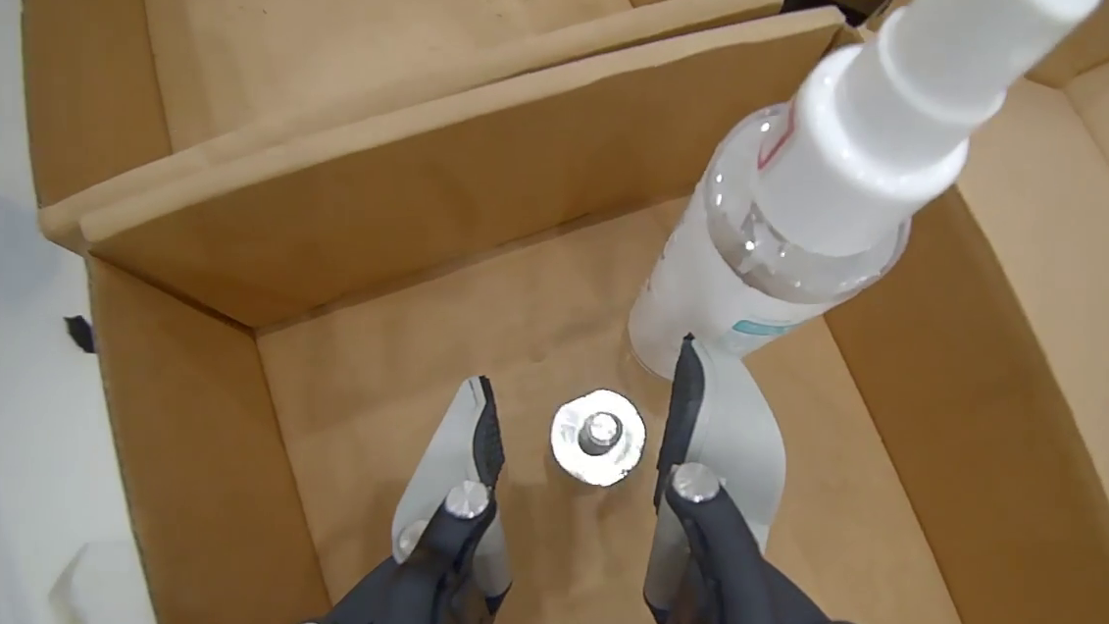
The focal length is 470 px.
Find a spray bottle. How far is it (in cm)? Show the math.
Pixel: (800, 209)
Endpoints: (791, 101), (924, 205)
Span in the image = sqrt((924 - 791)**2 + (205 - 101)**2) = 169 px
True span ~ 2.5 cm
Depth = focal length * true span / span in the image = 470 * 2.5 / 169 = 7.0 cm
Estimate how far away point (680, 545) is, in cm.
8.5
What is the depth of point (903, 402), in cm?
16.4
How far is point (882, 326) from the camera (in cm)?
16.1
